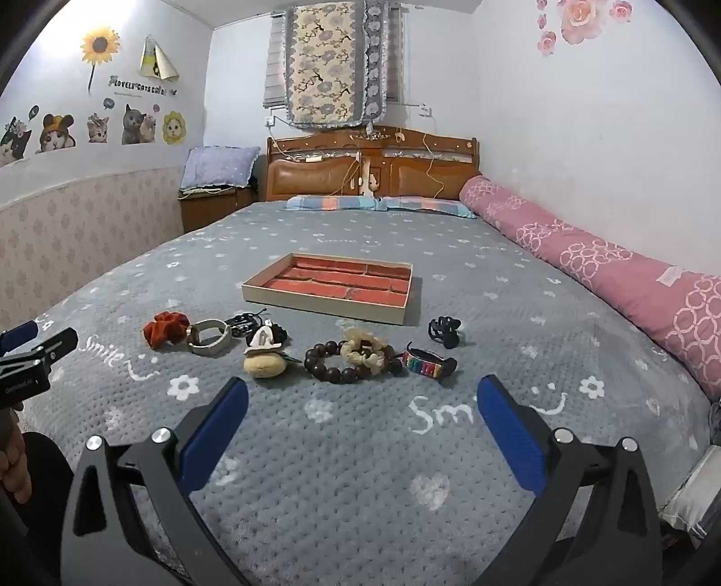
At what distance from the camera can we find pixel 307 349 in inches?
15.99

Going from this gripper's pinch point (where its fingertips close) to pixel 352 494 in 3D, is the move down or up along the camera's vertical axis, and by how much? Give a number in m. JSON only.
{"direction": "down", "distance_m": 0.138}

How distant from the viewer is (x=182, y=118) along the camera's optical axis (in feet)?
5.42

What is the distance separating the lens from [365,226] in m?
1.27

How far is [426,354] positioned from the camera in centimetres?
35.9

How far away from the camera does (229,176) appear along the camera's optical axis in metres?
1.86

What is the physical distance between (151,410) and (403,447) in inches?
11.94

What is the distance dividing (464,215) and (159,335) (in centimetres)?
175.7

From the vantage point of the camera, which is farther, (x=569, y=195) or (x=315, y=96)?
(x=315, y=96)

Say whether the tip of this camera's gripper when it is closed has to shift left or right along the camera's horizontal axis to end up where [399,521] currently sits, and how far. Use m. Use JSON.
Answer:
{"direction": "right", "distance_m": 0.031}

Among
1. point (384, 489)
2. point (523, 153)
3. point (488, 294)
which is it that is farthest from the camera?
point (523, 153)

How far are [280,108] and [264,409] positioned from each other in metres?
2.49

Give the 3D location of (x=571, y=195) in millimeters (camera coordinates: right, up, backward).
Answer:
(948, 452, -926)

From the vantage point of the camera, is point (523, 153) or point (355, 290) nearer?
point (355, 290)

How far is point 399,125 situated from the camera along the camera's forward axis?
197.5 centimetres

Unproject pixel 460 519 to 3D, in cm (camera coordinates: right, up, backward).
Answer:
(8.5, -19.3, -16.9)

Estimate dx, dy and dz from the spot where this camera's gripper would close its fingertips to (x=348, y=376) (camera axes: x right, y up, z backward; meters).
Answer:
(-0.017, -0.062, -0.204)

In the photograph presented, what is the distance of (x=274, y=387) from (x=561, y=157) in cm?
145.8

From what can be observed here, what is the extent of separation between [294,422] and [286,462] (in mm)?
52

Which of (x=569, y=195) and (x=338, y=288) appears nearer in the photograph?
(x=338, y=288)

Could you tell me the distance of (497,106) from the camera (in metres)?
1.49

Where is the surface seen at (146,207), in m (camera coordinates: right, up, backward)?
(-1.572, 0.650, -1.501)

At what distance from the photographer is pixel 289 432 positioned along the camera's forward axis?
0.26m

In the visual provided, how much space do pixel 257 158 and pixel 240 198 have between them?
0.47 metres

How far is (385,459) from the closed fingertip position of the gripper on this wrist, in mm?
162

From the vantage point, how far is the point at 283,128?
6.639 ft

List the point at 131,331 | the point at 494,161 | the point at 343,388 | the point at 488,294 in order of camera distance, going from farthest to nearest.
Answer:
the point at 494,161 > the point at 488,294 > the point at 131,331 > the point at 343,388
